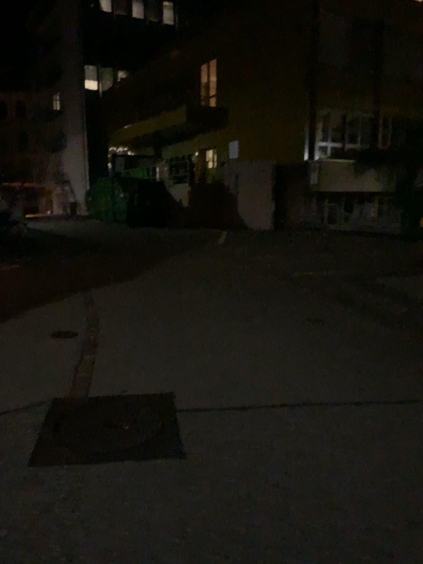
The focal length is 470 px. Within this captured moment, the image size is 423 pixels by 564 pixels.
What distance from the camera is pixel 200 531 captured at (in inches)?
80.4

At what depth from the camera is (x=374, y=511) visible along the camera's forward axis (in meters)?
2.21

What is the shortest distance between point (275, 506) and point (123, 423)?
115cm

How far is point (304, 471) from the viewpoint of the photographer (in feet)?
8.25

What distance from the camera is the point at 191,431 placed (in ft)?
9.51

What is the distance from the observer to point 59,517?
211 cm

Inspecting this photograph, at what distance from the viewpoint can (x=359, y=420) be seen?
10.2 feet

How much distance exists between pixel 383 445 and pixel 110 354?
235cm

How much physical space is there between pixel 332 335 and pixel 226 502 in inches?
110

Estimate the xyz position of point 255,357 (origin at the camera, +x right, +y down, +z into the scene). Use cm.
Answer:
(40, 72, 420)

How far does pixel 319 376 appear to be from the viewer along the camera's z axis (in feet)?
12.6

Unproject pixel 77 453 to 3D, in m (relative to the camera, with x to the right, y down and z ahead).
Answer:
(-0.74, 0.99, 2.61)

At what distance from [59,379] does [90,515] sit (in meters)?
1.68

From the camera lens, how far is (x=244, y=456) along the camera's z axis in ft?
8.69

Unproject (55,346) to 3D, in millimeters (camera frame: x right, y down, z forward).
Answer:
(-1415, 638, 4293)

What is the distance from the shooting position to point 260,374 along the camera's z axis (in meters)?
3.85
